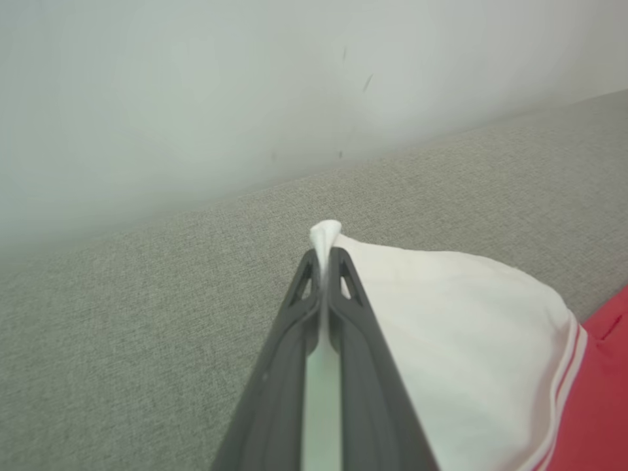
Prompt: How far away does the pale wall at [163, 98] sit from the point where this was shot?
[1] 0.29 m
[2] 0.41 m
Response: 1

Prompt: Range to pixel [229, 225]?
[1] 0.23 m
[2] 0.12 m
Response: 1

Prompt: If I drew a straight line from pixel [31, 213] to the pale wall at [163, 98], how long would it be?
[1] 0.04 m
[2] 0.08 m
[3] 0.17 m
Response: 3

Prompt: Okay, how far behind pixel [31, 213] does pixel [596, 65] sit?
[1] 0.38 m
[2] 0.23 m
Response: 2

